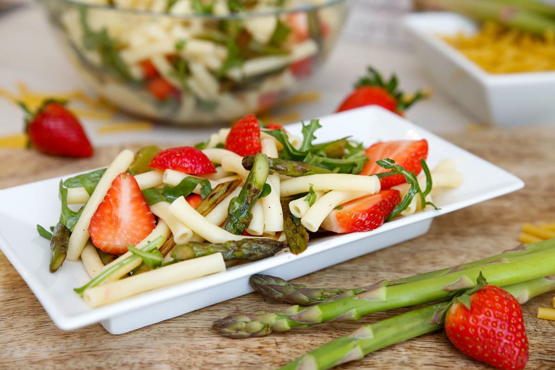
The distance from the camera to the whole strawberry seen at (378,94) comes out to 56.8 cm.
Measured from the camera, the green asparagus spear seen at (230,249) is 37.3 cm away.
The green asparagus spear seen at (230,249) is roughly 0.8 cm across.
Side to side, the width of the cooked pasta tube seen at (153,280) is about 0.8 cm.
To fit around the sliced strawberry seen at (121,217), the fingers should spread 2.7 cm.
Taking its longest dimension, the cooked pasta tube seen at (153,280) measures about 5.9 cm.
